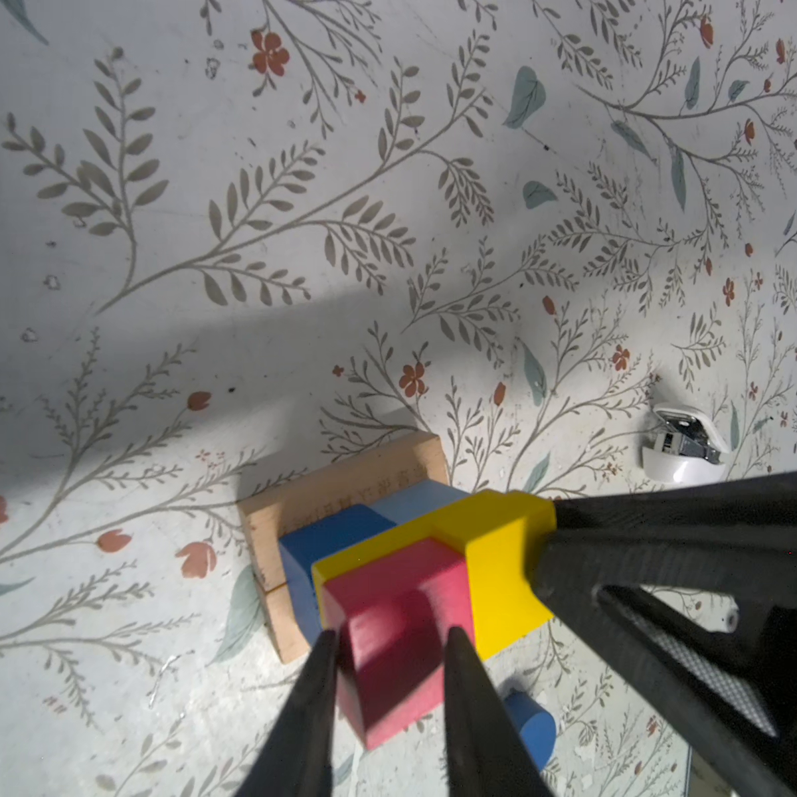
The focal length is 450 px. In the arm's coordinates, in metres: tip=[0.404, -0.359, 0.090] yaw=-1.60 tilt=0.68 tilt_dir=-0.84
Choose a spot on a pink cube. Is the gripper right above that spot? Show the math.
Pink cube: pixel (394, 600)
Spot straight below the gripper: (387, 658)
Gap right in the picture ≈ 0.001 m
Gap up in the picture ≈ 0.013 m
Picture right, in the arm's axes = (cos(yaw), sin(yaw)) = (cos(-1.60), sin(-1.60)) = (-0.029, -1.000)
Picture up, in the arm's axes = (-sin(yaw), cos(yaw)) = (1.000, -0.029)
Move = gap right × picture right + gap up × picture up = 0.001 × (-0.029, -1.000) + 0.013 × (1.000, -0.029) = (0.013, -0.001) m
Goal = tip + move = (0.404, -0.359) + (0.013, -0.001) = (0.417, -0.360) m
Distance to move = √(0.013² + (-0.001)²) = 0.013 m
Lined up (within 0.02 m)? 0.013 < 0.02, so yes
